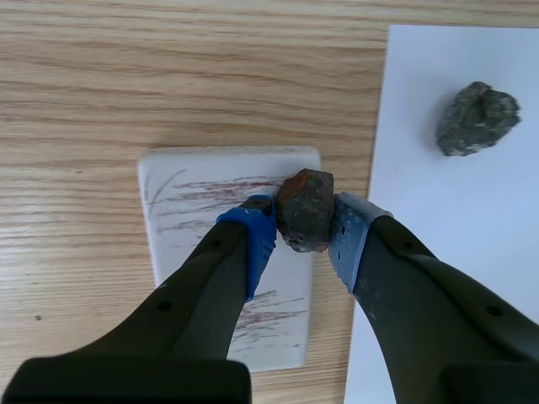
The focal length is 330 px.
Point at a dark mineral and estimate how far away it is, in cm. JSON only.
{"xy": [480, 117], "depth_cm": 10.6}
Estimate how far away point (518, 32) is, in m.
0.113
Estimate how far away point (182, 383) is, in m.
0.050
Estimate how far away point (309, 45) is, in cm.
10.9
